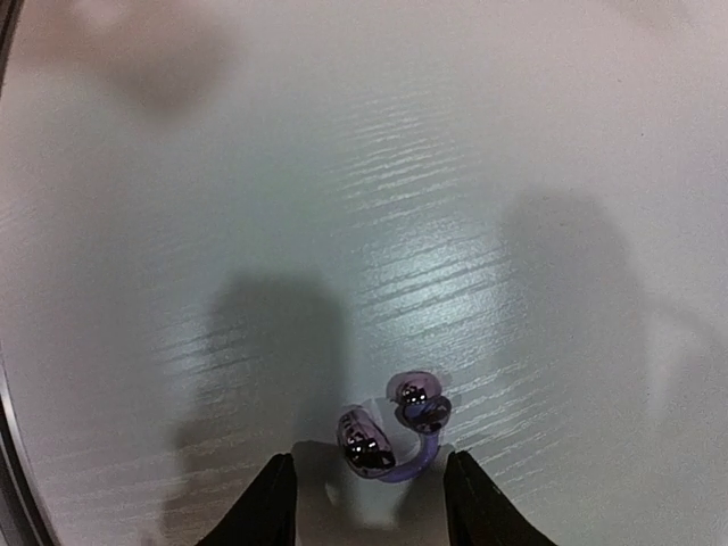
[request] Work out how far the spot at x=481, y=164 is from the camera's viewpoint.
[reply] The spot at x=481, y=164 lies at roughly 109 millimeters from the camera.
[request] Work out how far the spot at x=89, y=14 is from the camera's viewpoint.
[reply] The spot at x=89, y=14 lies at roughly 120 millimeters from the camera.
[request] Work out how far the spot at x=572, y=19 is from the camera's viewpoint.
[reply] The spot at x=572, y=19 lies at roughly 119 millimeters from the camera.
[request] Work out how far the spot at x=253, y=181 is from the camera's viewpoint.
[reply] The spot at x=253, y=181 lies at roughly 108 millimeters from the camera.
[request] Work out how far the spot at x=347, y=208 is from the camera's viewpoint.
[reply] The spot at x=347, y=208 lies at roughly 107 millimeters from the camera.
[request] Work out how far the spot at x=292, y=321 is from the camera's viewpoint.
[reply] The spot at x=292, y=321 lies at roughly 102 millimeters from the camera.
